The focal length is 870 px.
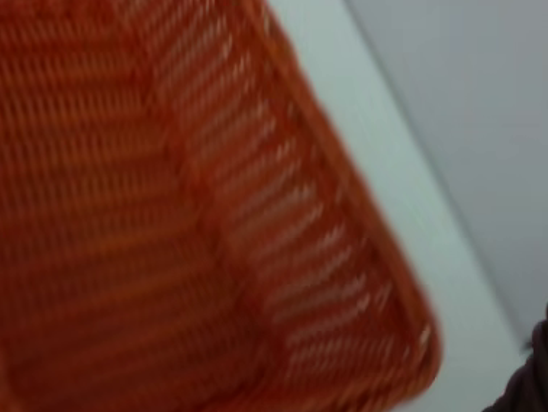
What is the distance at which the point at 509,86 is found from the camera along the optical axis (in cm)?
56.2

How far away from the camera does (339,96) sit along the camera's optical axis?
21.63 inches

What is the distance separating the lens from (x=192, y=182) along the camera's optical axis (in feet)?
1.524

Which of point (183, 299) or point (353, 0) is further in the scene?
point (353, 0)

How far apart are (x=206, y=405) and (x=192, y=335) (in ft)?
0.113

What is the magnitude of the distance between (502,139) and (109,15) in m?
0.260

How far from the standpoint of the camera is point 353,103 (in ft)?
1.815

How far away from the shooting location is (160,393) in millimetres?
399

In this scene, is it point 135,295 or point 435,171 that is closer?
point 135,295

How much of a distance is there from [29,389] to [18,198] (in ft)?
0.302

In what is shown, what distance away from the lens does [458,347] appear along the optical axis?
50.9 cm

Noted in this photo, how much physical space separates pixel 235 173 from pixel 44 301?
12.4 centimetres

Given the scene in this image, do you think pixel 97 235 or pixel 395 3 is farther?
pixel 395 3

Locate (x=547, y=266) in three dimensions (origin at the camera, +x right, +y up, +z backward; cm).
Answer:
(17.5, -3.9, -56.4)

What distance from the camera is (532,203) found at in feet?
1.855

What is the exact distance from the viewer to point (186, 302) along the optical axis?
43.0 centimetres

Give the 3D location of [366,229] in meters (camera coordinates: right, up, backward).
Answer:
(0.046, -0.012, -0.436)

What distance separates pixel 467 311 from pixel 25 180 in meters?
0.271

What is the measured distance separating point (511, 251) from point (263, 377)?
22.0 centimetres

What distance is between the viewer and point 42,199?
0.416 meters

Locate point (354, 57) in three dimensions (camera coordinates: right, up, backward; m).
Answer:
(0.053, 0.097, -0.575)
